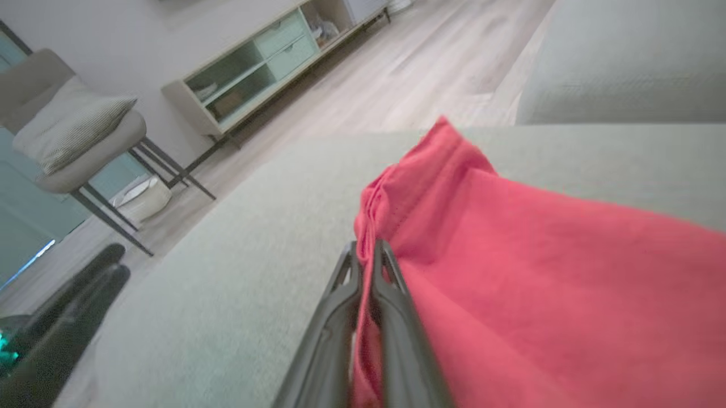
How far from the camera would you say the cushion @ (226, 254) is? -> It's about 334 millimeters away.
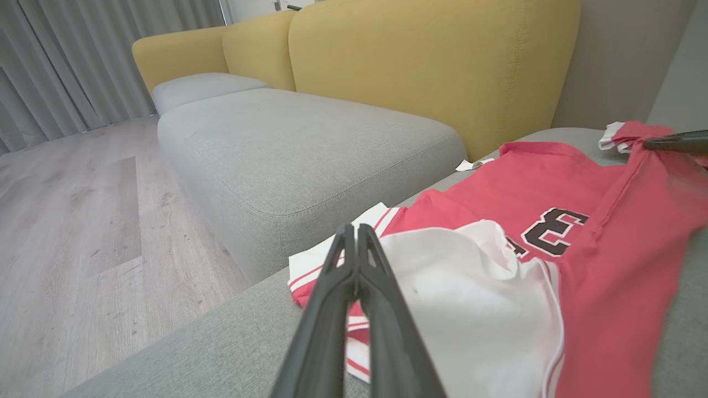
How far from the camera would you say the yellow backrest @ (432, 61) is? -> It's about 696 millimeters away.
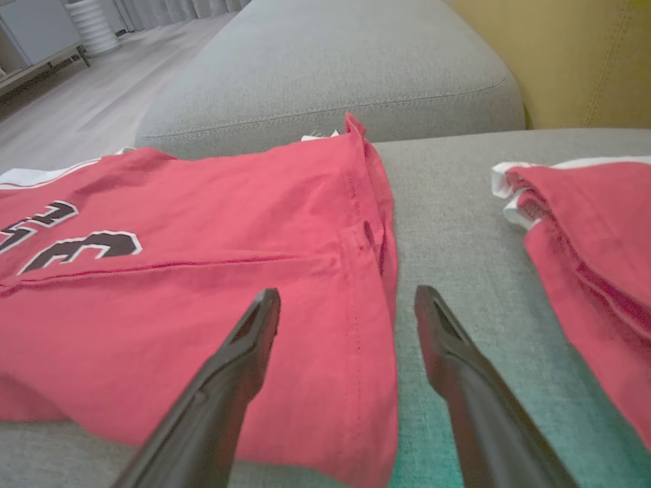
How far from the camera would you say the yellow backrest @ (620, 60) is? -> It's about 310 millimeters away.
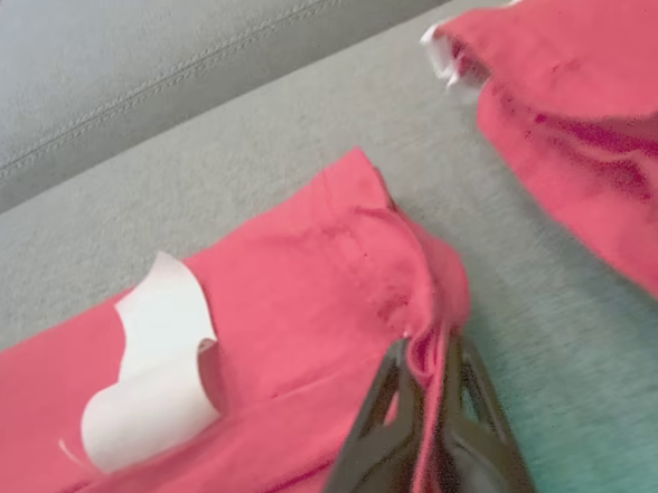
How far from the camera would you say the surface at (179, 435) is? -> It's about 125 millimeters away.
